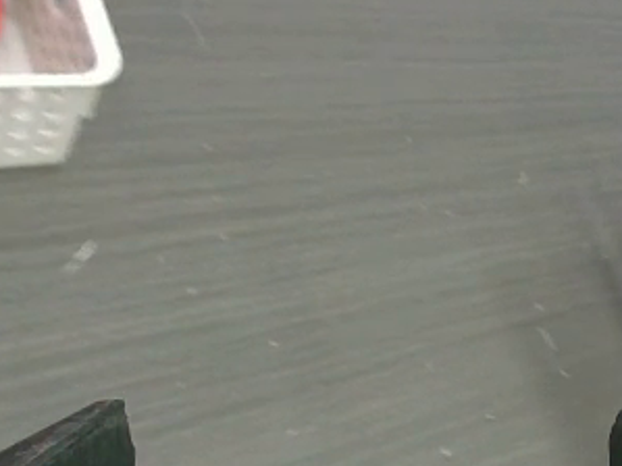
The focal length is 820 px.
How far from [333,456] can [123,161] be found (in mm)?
208

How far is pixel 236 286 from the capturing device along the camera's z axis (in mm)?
475

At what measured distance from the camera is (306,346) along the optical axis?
0.474 meters

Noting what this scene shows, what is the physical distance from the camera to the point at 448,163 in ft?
1.970

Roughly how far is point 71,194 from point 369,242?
0.604 ft

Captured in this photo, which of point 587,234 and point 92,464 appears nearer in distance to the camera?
point 92,464

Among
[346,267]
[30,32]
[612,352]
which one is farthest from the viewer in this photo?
[612,352]

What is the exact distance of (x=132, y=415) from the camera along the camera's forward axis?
16.24 inches

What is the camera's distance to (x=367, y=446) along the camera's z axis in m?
0.457

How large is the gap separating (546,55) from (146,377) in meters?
0.475

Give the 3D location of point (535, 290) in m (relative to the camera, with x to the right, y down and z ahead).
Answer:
(0.161, 0.041, 0.573)

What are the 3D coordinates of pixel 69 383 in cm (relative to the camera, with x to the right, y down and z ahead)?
(-11.9, 7.5, 40.8)

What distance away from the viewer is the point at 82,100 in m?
0.417

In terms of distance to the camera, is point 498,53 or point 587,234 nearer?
point 587,234

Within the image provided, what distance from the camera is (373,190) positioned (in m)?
0.557

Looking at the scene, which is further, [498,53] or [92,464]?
[498,53]

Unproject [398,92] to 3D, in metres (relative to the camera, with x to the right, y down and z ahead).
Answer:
(0.066, -0.103, 0.617)

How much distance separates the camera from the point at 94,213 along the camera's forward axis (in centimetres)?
46.3

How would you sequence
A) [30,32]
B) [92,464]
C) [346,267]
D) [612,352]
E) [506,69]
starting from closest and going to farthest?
[92,464] < [30,32] < [346,267] < [612,352] < [506,69]

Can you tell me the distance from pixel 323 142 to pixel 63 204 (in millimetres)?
181

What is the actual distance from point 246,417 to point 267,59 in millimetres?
258

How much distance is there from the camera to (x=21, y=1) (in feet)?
1.588
